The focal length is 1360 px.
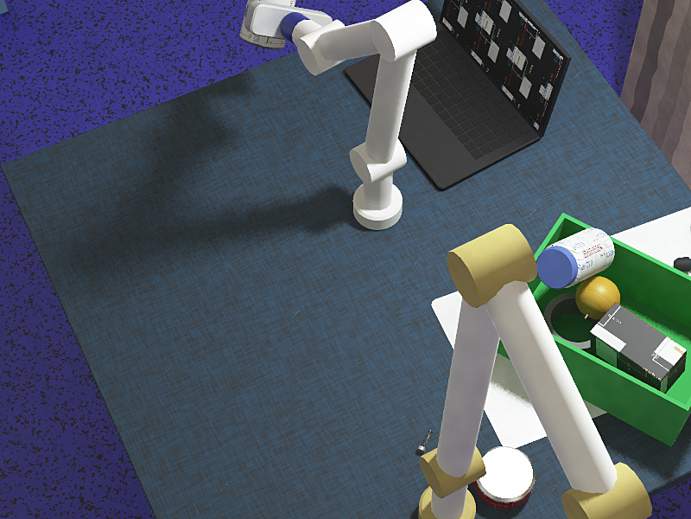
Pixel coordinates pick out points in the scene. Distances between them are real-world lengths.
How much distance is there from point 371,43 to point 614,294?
522 millimetres

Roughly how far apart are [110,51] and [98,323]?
1.346m

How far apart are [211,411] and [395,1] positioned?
5.344 feet

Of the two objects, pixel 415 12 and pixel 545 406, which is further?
pixel 415 12

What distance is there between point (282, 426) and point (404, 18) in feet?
2.079

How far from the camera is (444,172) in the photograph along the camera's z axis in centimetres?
223.0

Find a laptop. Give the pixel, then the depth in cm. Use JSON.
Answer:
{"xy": [475, 88], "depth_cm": 232.1}

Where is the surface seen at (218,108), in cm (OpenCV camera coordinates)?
(-21.7, -25.7, 232.3)

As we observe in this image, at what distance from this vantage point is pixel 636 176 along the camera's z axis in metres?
2.235

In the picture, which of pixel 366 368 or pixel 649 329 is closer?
pixel 649 329

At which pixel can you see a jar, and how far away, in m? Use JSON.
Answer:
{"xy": [575, 259], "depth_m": 1.928}

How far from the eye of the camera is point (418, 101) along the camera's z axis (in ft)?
7.576

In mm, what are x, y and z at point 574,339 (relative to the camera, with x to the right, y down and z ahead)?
(348, 121, 2070)

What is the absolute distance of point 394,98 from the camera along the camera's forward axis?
6.174ft

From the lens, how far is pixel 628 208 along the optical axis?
220.1 centimetres

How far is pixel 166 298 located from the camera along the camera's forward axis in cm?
212.4

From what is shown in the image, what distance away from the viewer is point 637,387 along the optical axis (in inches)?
75.00

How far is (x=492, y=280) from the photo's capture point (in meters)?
1.296

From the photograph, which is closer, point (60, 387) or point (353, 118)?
point (353, 118)
